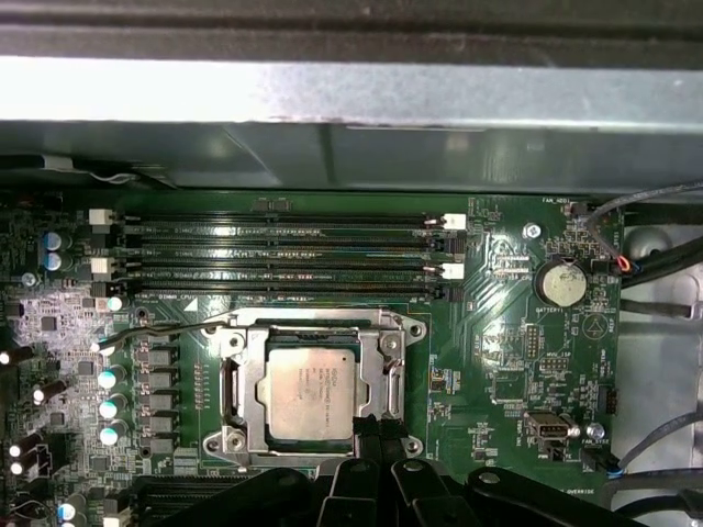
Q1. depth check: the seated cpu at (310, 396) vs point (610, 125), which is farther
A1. seated cpu at (310, 396)

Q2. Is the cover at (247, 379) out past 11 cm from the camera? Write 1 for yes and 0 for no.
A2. 1

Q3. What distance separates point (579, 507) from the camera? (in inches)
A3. 3.6

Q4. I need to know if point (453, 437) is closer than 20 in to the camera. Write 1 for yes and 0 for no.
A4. 1

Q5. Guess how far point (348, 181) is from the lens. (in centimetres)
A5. 17.3

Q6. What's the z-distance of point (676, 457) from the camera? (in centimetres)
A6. 22.1

